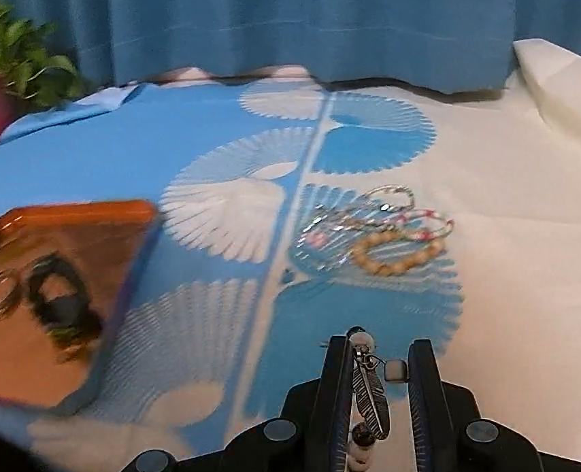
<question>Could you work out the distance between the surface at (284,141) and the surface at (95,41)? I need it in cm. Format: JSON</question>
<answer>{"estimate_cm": 52.1}</answer>
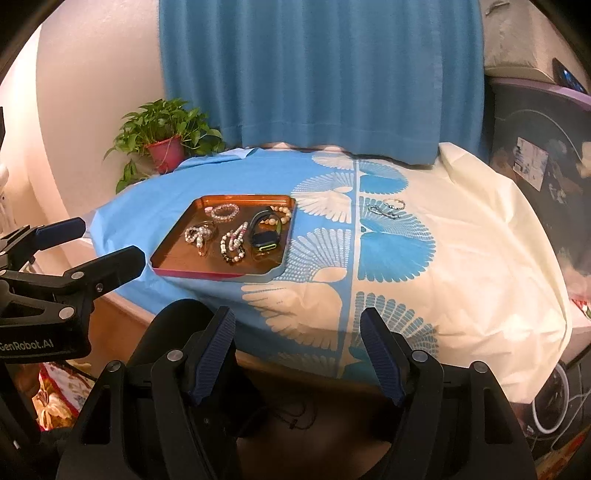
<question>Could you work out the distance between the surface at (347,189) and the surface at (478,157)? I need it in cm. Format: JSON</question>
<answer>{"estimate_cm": 54.3}</answer>
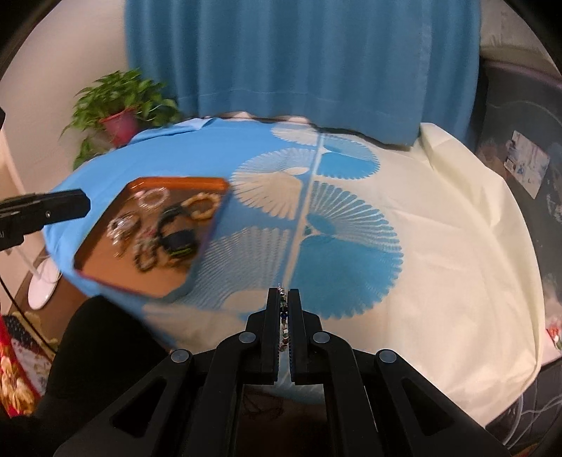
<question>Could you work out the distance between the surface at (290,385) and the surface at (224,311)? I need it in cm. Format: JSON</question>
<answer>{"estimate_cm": 10.8}</answer>
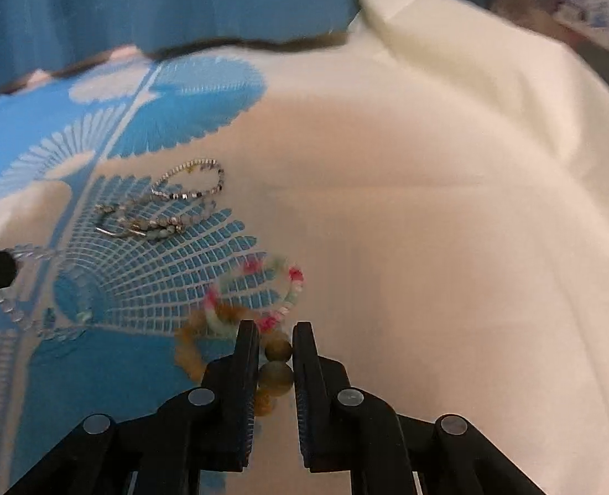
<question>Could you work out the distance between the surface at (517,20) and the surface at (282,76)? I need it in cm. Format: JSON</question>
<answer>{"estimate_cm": 35.6}</answer>
